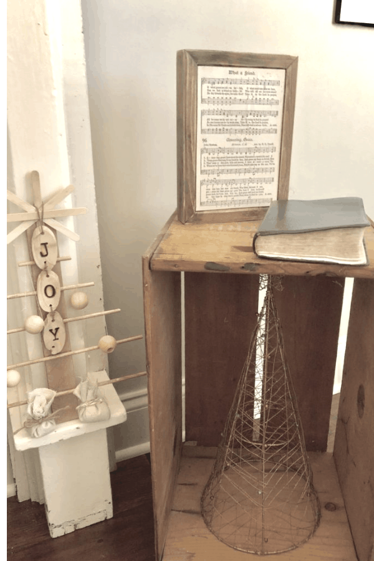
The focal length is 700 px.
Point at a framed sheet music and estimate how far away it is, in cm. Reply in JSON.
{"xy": [233, 133], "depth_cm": 109.0}
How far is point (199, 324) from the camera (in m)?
1.27
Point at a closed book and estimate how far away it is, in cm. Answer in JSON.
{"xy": [314, 230], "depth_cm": 93.5}
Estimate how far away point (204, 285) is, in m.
1.24
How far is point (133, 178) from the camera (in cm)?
125.0
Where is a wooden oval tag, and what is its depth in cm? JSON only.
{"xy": [44, 248], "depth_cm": 109.1}
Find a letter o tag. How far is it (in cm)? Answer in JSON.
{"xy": [48, 290], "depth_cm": 111.2}
